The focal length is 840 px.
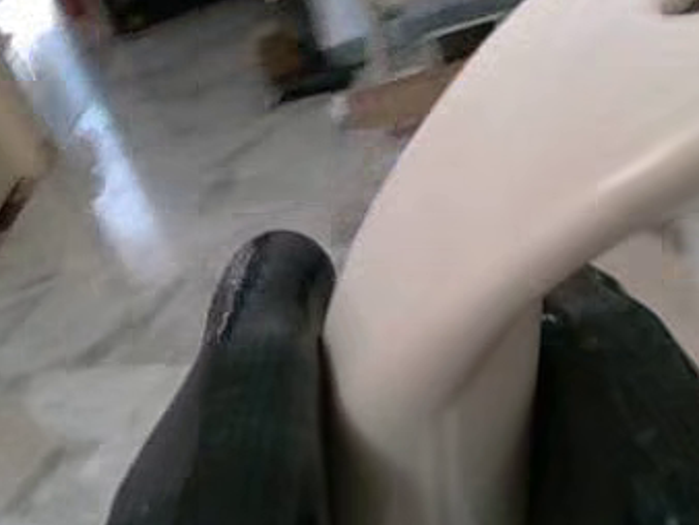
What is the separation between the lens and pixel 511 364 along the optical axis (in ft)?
0.22

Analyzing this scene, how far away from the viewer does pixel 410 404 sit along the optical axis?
0.215 feet

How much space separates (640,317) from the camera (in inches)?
3.16

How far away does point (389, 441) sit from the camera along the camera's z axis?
0.225ft

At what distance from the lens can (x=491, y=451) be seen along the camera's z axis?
7.1 cm

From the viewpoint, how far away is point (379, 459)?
0.07m

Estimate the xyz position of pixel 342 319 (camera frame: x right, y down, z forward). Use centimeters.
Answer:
(-0.1, 0.5, 6.9)

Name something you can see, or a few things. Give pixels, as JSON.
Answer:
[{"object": "dustpan", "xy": [642, 85]}]

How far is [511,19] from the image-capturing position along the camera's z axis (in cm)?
6.9

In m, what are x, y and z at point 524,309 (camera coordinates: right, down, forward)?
(0.012, 0.003, 0.059)

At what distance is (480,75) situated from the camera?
6.6cm
